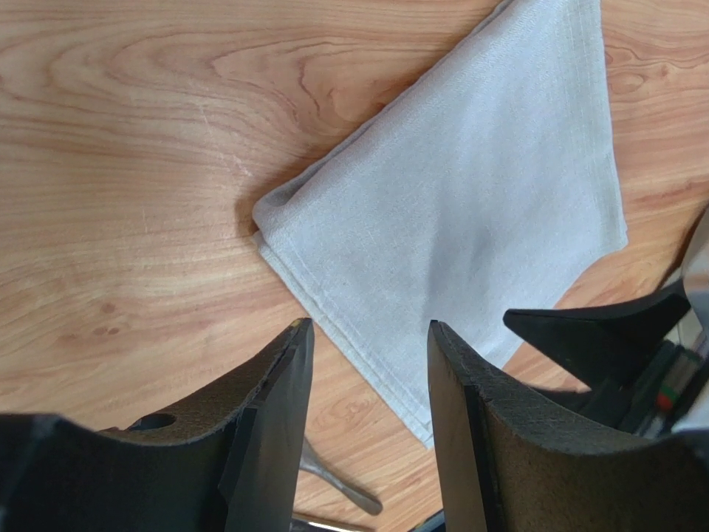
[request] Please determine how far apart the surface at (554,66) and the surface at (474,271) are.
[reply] 0.142 m
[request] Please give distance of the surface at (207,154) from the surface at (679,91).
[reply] 0.410 m
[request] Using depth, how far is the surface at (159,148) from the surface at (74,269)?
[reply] 0.059 m
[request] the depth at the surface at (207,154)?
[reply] 0.205 m
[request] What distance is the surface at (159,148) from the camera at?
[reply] 0.195 m
